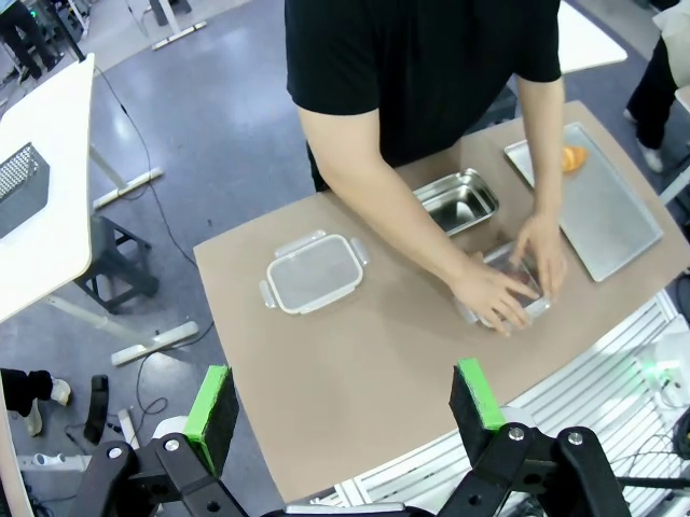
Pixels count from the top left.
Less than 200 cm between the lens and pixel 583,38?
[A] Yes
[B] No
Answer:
[A] Yes
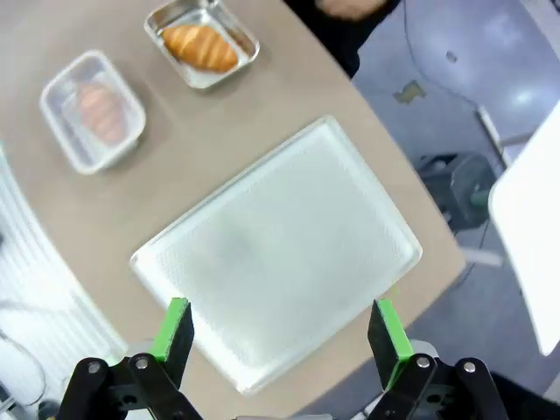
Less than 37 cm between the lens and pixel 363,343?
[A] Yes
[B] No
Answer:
[B] No
